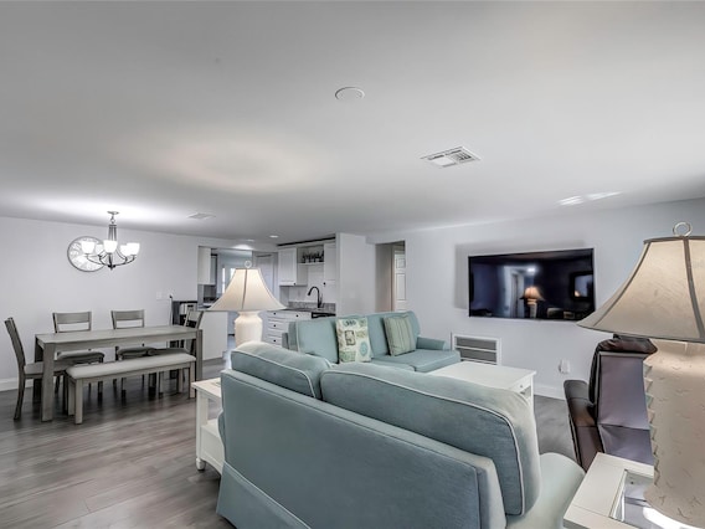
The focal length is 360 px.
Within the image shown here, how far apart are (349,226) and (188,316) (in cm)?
269

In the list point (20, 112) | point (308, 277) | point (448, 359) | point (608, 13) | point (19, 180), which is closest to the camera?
point (608, 13)

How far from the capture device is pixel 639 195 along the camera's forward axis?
3676 millimetres

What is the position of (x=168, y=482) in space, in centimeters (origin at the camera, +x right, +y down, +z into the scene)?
(-122, 144, 234)

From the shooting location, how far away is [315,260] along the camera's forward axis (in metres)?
7.35

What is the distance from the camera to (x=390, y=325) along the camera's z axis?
14.4 ft

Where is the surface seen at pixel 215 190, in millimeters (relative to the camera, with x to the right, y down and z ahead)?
(-1281, -687, 3315)

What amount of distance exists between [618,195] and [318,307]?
5.10 meters

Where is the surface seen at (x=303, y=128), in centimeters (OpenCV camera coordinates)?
(-28, -77, 205)

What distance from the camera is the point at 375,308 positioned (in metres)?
6.97

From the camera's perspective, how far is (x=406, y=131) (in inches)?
83.3

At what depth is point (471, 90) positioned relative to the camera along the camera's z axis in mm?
1685

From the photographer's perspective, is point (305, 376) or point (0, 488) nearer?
point (305, 376)

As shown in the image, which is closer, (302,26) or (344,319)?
(302,26)

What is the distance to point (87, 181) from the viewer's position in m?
2.96

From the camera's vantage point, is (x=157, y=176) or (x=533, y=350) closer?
(x=157, y=176)

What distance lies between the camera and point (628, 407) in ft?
6.72

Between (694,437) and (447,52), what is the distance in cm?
143

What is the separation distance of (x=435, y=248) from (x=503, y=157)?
10.6ft

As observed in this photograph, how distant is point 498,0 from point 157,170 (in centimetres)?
249

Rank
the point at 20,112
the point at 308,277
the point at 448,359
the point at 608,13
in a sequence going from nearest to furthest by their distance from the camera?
the point at 608,13, the point at 20,112, the point at 448,359, the point at 308,277

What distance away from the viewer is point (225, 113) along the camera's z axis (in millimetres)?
1859

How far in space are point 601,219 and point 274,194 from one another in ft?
12.3
